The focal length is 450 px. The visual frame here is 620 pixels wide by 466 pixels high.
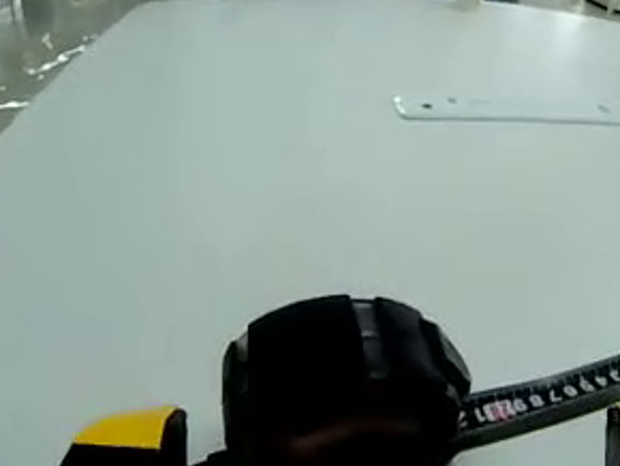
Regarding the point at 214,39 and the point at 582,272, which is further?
the point at 214,39

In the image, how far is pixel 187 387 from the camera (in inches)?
8.16

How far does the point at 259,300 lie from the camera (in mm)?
249

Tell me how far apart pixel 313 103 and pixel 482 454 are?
35.6 cm

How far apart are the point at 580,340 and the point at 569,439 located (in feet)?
0.213

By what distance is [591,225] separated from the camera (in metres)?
0.286

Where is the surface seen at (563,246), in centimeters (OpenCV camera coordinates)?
(16.9, 1.1, 27.0)

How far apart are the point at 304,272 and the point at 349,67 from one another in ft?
1.110

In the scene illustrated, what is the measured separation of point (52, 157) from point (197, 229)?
0.656ft

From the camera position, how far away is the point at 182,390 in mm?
206

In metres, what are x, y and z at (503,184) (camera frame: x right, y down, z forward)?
(0.150, -0.037, 0.328)

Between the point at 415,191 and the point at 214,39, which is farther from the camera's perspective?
the point at 214,39

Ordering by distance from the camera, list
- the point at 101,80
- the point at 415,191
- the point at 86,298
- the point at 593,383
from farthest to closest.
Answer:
the point at 101,80 → the point at 415,191 → the point at 86,298 → the point at 593,383

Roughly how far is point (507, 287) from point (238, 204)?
7.37 inches

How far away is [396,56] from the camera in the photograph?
1.791 ft

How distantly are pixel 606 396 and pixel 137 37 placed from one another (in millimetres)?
750

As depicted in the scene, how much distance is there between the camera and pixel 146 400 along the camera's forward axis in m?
0.201

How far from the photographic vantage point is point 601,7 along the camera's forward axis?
4.074m

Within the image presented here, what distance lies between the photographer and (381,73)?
1.643 ft

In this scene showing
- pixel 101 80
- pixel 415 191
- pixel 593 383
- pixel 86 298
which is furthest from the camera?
pixel 101 80

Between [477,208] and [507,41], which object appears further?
[507,41]

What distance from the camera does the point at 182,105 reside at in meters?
0.439

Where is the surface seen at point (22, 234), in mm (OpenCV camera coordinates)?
(-223, 4, 295)
